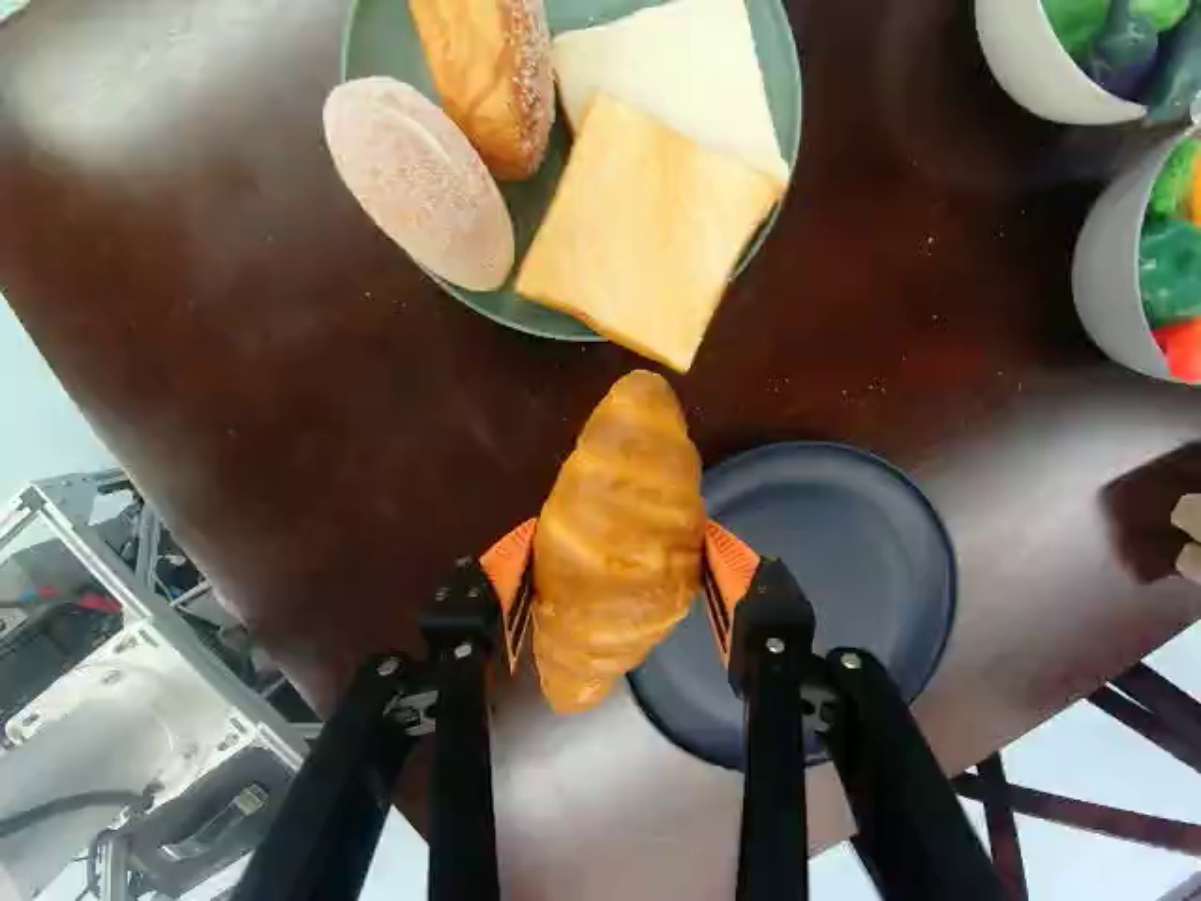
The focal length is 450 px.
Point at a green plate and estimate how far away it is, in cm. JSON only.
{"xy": [545, 318], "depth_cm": 27.3}
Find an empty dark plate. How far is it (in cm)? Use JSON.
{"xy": [854, 564], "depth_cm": 33.4}
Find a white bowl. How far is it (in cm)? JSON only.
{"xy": [1108, 282], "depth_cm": 27.1}
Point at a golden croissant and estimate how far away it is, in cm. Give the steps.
Position in the image: (629, 528)
Edges: (533, 537), (700, 546)
Size in the image = √((700 - 533)² + (546 - 537)²) = 167 px
Actual size ≈ 6.2 cm
Distance from the camera = focal length · actual size / size in the image = 450 · 6.2 / 167 = 16.7 cm
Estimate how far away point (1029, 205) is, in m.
0.304
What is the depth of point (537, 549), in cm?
16.5
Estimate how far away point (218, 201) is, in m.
0.257
